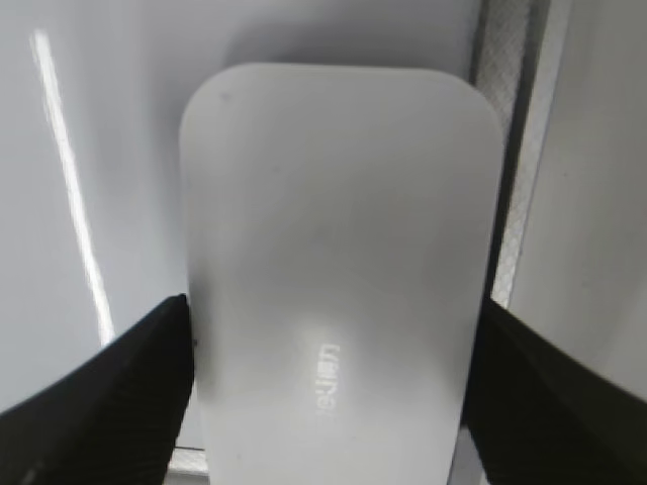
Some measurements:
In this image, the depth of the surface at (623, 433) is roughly 6.5 cm.
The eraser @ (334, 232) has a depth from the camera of 9.4 cm.
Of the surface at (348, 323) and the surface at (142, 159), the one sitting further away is the surface at (142, 159).
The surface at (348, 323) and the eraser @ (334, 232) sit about 2.0 cm from each other.
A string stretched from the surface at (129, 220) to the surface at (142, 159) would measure 2.0 cm.
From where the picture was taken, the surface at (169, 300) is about 11.3 cm away.
